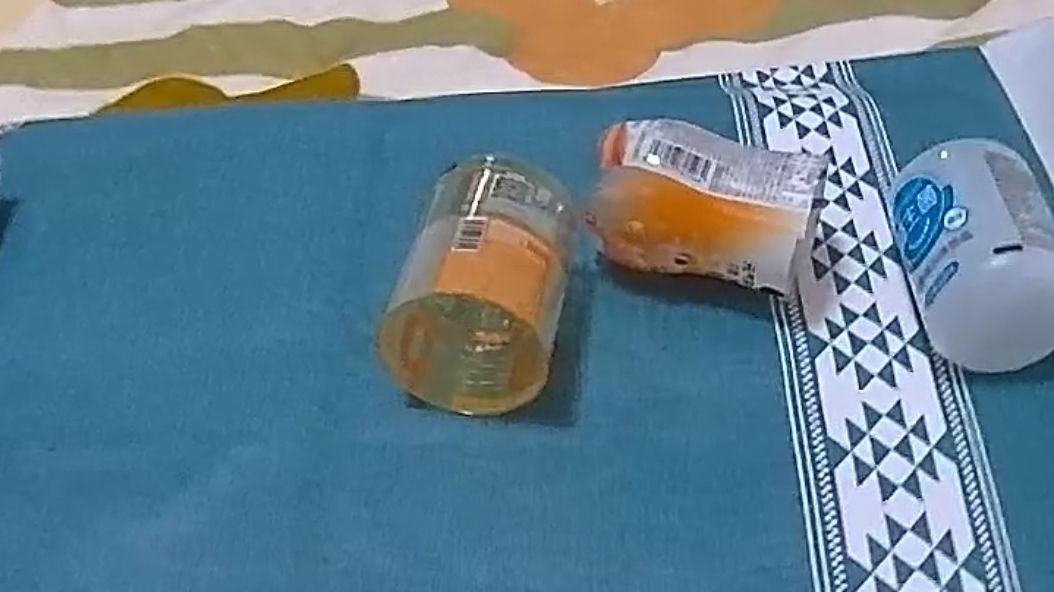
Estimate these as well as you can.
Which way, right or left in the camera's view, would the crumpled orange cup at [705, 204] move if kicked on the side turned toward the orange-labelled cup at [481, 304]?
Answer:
right
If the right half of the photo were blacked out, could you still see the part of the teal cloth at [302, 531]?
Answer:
yes
